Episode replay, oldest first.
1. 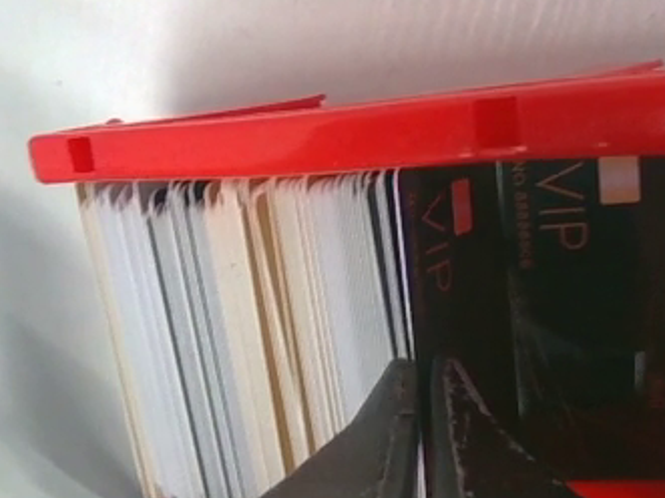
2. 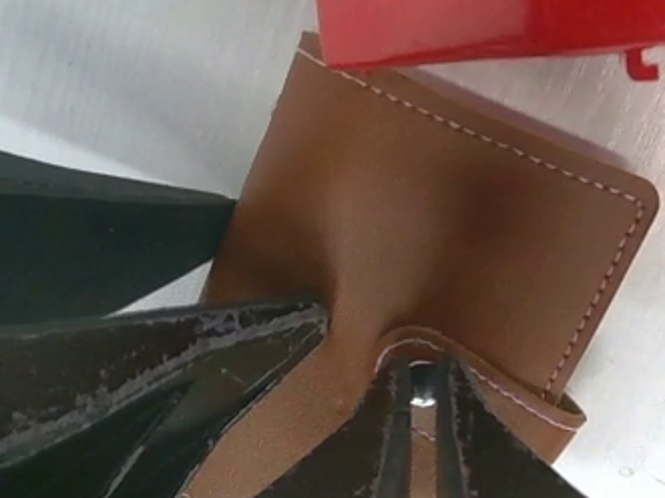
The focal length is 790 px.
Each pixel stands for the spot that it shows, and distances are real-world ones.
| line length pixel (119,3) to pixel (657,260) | 124 mm |
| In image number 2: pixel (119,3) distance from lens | 174 mm |
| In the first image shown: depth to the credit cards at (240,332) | 184 mm |
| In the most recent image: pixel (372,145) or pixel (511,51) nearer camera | pixel (511,51) |
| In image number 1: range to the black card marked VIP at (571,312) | 169 mm |
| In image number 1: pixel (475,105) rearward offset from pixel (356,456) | 21 mm |
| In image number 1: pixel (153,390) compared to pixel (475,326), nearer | pixel (475,326) |
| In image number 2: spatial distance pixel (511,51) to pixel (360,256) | 77 mm |
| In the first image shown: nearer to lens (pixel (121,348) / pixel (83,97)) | pixel (121,348) |
